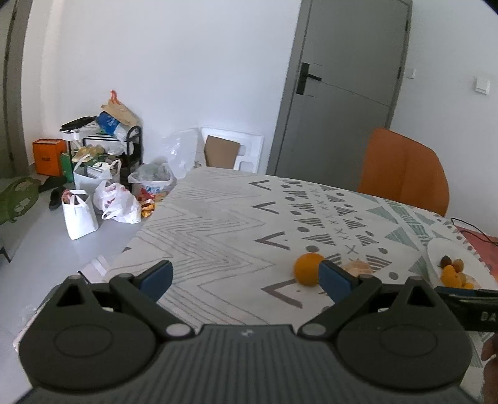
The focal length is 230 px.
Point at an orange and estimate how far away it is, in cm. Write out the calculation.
Position in the image: (307, 264)
Edges: (303, 284), (311, 252)
Apparent size = sqrt((311 - 303)^2 + (284 - 252)^2) = 33 px
True size: about 3.6 cm
Depth = focal length * true size / apparent size = 230 * 3.6 / 33 = 25.1 cm
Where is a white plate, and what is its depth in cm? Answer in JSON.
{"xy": [438, 247], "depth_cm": 30.3}
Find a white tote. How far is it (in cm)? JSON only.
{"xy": [80, 218], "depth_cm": 104.8}
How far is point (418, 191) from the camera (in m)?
0.725
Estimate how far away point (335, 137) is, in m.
1.566
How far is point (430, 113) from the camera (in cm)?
101.1
